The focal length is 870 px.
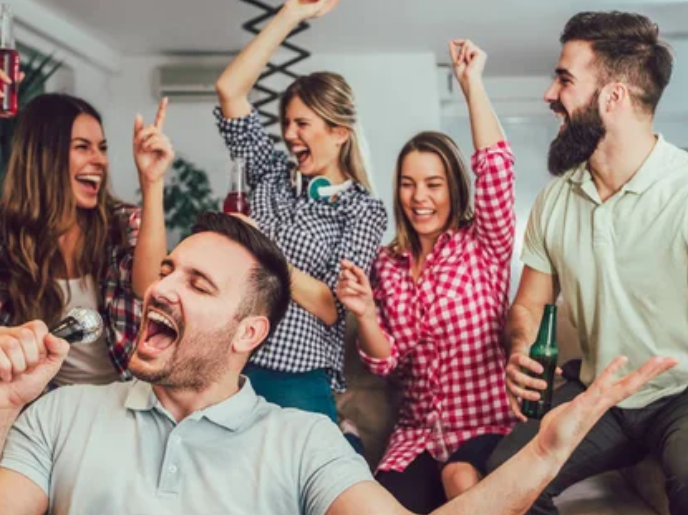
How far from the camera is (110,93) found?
256 inches

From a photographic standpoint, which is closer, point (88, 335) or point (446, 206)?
point (88, 335)

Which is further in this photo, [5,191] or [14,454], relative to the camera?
[5,191]

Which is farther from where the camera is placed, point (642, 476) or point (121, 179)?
point (121, 179)

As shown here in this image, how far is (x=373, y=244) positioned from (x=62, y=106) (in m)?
0.89

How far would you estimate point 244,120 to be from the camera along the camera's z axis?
2.44m

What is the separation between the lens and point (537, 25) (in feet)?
18.4

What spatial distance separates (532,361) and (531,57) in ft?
17.2

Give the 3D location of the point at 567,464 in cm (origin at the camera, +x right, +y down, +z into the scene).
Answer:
(50, 46, 192)

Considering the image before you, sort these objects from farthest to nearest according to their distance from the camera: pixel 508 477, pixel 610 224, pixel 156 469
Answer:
1. pixel 610 224
2. pixel 156 469
3. pixel 508 477

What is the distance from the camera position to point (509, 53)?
6431mm

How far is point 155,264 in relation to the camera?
6.62ft

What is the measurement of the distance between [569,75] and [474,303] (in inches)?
24.4

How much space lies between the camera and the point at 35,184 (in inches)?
87.6

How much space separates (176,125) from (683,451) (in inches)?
212

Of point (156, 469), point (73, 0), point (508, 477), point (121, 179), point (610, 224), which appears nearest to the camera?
point (508, 477)

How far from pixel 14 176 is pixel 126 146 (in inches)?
174

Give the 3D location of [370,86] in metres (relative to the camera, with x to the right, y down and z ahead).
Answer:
(0.20, -1.28, 6.54)

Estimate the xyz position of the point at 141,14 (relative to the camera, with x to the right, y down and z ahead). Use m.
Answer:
(-1.23, -1.48, 5.33)

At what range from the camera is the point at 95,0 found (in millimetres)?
4976

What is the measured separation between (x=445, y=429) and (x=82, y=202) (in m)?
1.11

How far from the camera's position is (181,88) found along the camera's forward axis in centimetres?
640

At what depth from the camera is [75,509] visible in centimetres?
128
